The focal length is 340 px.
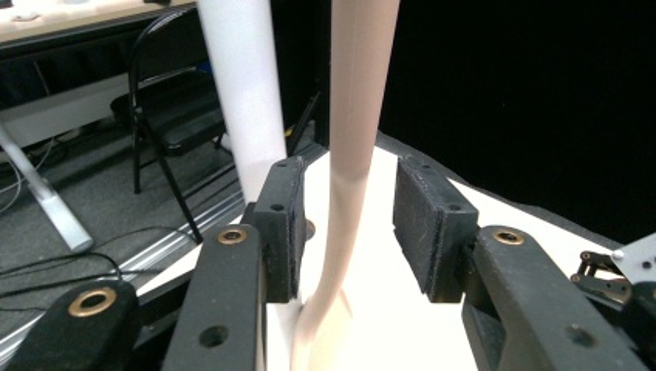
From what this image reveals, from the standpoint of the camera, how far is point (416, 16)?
1190mm

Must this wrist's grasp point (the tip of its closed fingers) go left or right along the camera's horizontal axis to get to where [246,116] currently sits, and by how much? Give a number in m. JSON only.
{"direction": "left", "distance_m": 0.036}

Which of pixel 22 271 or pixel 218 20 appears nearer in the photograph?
pixel 218 20

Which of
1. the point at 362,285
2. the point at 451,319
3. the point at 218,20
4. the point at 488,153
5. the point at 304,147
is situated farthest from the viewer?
the point at 304,147

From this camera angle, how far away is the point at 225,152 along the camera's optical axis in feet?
5.428

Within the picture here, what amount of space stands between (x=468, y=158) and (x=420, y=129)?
236 mm

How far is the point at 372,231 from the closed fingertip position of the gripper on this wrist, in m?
0.386

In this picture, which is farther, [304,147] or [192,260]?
[304,147]

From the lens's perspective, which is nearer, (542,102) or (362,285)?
(362,285)

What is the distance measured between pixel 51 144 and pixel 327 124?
1259 millimetres

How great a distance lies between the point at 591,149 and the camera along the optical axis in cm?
104.1

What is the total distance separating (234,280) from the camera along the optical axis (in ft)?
0.197

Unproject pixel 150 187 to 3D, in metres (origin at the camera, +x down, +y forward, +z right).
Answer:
(0.012, 1.450, -0.761)

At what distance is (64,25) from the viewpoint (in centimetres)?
82.6

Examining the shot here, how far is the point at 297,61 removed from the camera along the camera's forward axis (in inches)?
55.28

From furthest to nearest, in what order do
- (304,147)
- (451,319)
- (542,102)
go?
(304,147), (542,102), (451,319)

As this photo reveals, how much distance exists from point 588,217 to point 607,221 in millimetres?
52

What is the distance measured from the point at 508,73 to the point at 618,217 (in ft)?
1.991

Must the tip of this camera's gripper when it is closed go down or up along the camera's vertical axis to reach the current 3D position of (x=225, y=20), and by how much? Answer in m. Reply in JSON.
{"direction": "up", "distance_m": 0.050}

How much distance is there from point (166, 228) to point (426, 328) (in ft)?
3.802

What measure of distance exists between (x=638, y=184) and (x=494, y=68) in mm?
561

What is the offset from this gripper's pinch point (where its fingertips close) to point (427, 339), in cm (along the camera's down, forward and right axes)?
(16.5, 25.8, 10.3)

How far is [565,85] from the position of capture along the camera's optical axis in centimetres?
99.9

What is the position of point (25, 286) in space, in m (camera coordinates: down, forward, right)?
(0.332, 1.085, -0.980)

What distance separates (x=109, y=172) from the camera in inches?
59.88

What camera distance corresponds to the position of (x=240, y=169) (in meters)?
0.124

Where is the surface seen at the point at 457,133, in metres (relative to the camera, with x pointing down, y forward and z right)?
(-0.204, 1.324, 0.520)
